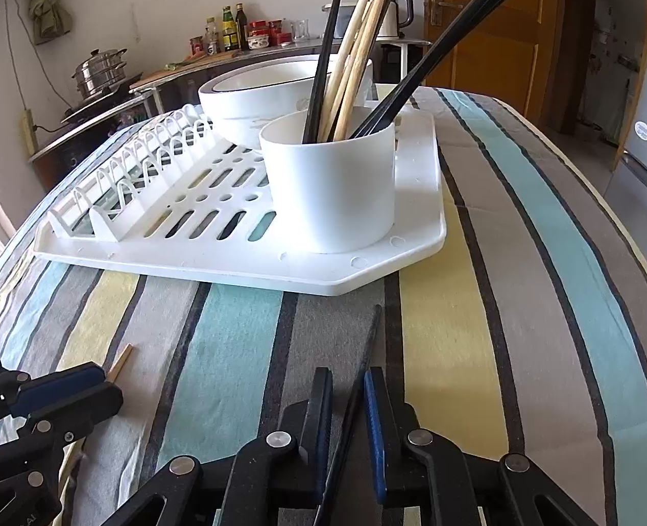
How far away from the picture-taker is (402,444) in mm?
71

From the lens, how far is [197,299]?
0.165 meters

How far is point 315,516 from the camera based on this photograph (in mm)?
86

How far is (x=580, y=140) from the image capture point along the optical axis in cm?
214.7

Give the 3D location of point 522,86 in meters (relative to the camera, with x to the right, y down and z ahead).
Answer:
(1.015, -0.980, 1.226)

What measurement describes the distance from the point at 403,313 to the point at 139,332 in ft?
0.474

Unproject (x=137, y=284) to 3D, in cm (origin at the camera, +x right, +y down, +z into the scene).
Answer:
(-12.2, 1.1, 18.0)

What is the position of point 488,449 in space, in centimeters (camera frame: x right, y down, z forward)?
(6.5, 7.2, 9.6)

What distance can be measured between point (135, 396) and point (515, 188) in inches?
11.75

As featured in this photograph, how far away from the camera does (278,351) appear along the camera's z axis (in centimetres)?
13.8

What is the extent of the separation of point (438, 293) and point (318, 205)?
75mm

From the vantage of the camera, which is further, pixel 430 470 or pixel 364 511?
pixel 364 511

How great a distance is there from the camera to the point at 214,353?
140 mm

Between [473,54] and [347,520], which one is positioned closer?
[347,520]

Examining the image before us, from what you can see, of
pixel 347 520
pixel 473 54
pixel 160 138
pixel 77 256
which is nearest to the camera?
pixel 347 520

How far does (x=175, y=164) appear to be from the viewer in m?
0.260

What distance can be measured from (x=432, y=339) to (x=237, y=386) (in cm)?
9.1

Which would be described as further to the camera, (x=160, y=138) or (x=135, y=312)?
(x=160, y=138)

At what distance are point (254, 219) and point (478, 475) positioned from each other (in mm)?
182

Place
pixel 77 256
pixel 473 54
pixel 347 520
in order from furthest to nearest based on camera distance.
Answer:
pixel 473 54
pixel 77 256
pixel 347 520

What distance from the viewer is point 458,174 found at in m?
0.236

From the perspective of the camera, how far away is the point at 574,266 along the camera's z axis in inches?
6.18

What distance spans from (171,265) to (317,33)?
1.572 meters
